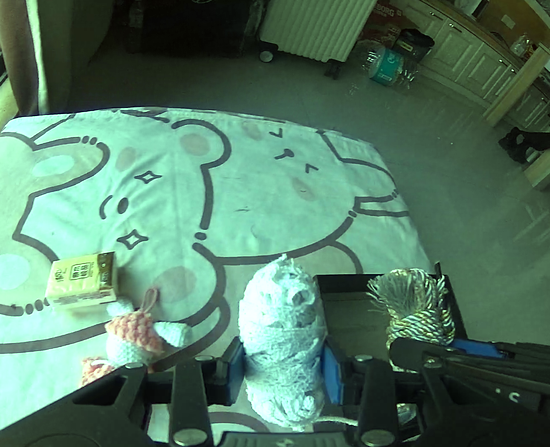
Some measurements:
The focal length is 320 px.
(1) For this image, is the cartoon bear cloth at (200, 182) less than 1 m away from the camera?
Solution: Yes.
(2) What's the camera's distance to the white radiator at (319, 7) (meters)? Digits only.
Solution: 0.927
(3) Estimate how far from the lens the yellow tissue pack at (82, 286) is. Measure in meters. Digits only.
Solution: 0.259
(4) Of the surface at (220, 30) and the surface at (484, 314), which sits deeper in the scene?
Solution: surface at (220, 30)
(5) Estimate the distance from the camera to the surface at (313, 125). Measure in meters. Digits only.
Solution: 0.908
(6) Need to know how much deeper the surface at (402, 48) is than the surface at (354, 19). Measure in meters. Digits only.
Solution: 0.379
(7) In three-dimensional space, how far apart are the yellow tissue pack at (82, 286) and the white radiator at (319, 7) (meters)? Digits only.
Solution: 1.113
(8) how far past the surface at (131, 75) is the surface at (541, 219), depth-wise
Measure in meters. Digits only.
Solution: 0.383
